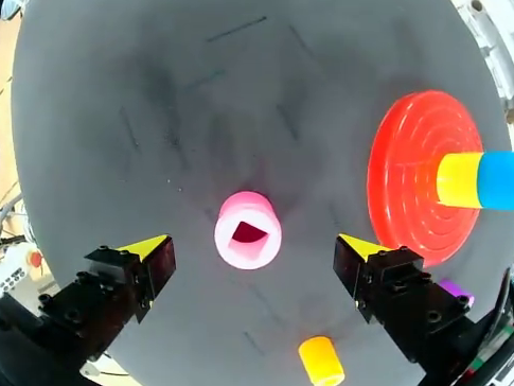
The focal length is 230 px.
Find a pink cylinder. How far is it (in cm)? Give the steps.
Pixel: (257, 247)
Edges: (215, 230), (281, 230)
Size in pixels = 281 - 215 = 66 px
Physical size: about 3.3 cm
Depth = focal length * physical size / size in pixels = 230 * 3.3 / 66 = 11.5 cm
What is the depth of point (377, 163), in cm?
15.8
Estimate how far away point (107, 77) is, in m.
0.153
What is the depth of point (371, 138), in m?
0.164
